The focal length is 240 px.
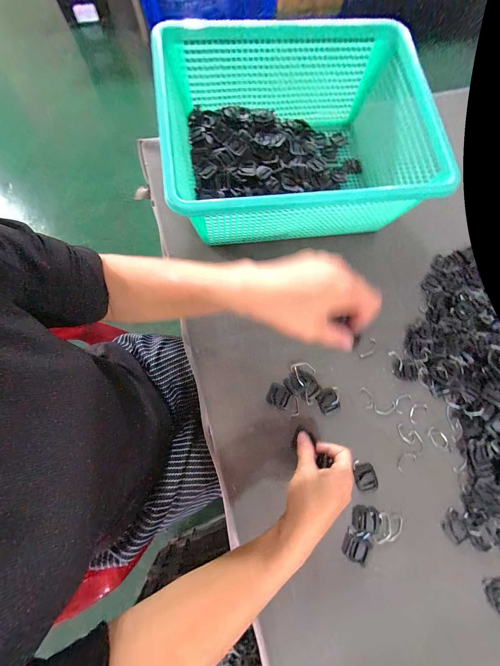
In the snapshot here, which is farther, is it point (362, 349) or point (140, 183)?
point (140, 183)

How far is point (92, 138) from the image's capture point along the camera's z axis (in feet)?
1.09

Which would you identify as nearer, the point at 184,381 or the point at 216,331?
the point at 216,331

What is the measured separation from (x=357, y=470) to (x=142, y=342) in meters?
0.42

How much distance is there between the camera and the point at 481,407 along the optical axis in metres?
0.36

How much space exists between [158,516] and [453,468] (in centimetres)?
46.4

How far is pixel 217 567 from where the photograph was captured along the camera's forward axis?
0.24 m

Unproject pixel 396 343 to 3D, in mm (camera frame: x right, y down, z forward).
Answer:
(239, 17, 386)

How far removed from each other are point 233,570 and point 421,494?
0.29 meters

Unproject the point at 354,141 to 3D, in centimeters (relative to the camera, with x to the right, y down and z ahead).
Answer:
(20.7, -37.9, 46.6)

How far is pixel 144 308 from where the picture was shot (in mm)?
269

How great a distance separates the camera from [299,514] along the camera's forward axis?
0.24m

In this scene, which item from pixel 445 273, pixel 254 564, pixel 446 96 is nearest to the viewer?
pixel 254 564

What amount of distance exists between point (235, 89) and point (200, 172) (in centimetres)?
15.9

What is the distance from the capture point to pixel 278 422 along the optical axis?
35.2 cm

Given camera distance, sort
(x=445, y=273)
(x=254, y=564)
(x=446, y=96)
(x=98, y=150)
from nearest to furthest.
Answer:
(x=254, y=564), (x=98, y=150), (x=445, y=273), (x=446, y=96)

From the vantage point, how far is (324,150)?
0.45 m

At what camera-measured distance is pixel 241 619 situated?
20.9 cm

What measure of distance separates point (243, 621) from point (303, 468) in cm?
13.7

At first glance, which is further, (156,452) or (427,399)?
(156,452)

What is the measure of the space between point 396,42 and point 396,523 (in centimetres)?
72.2

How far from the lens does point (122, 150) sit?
361 millimetres

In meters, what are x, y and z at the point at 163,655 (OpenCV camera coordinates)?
(-0.073, 0.269, 0.197)
